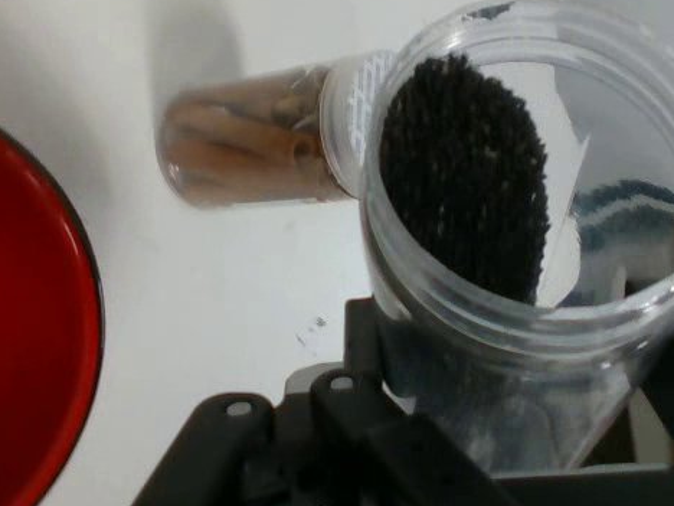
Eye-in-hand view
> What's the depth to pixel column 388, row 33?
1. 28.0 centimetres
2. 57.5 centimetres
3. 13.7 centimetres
2
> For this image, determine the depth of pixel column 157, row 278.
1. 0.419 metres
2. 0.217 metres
1
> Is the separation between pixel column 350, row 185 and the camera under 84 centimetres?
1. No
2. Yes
2
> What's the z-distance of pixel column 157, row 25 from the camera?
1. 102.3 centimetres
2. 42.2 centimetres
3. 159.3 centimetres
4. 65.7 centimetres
2
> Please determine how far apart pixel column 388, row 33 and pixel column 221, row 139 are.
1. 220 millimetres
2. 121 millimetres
1
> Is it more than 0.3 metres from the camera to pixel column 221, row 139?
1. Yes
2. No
1
